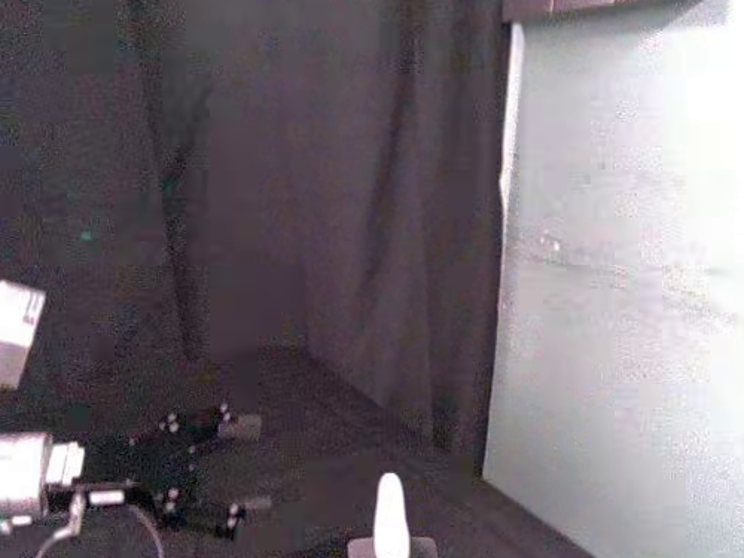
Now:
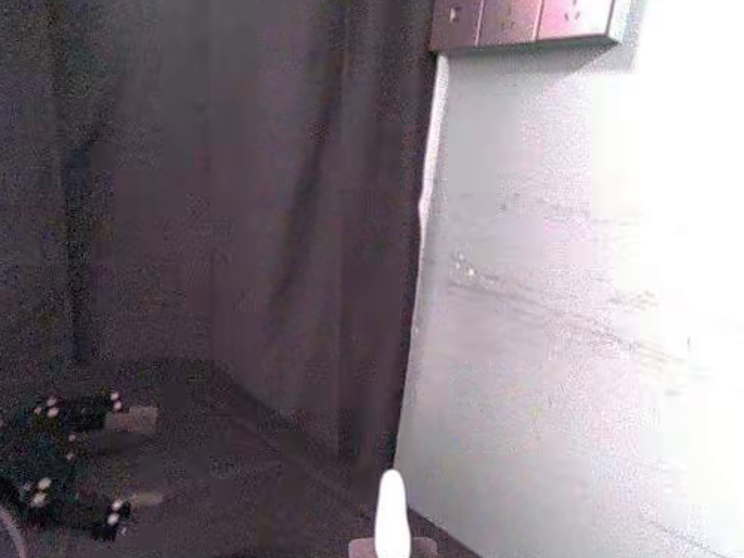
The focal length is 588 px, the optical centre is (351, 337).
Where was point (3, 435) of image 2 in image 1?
[137, 451]
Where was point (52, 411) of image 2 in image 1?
[174, 426]
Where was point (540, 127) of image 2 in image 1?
[625, 93]
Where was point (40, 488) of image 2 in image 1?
[171, 497]
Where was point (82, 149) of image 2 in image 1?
[175, 163]
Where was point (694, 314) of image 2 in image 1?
out of view
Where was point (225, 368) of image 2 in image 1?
[319, 352]
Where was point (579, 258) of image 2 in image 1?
[670, 229]
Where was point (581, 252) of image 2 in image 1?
[672, 223]
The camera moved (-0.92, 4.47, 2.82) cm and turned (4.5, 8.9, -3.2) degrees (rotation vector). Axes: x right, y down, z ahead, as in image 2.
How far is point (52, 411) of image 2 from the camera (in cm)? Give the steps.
Match in image 1: (174, 426)
Lens distortion: small
Corrected for the turn = (174, 426) rotated by (-4.5, -8.9, 3.2) degrees = (58, 468)
Parallax in y = 468 - 411 = 57 px
Pixels from centre = 468 - 337 = 131 px
Depth = (focal length * move down - pixels from centre * move ahead) / parallax = (588 * 4.47 - 131 * 2.82) / 57 = (2628.36 - 369.42) / 57 = 2258.94 / 57 = 39.6 cm
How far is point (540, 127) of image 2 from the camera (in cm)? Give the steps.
Match in image 1: (625, 93)
Lens distortion: small
Corrected for the turn = (625, 93) rotated by (-4.5, -8.9, 3.2) degrees = (526, 169)
Parallax in y = 169 - 127 = 42 px
Pixels from centre = 169 - 337 = -168 px
Depth = (focal length * move down - pixels from centre * move ahead) / parallax = (588 * 4.47 - (-168) * 2.82) / 42 = (2628.36 - (-473.76)) / 42 = 3102.12 / 42 = 73.9 cm
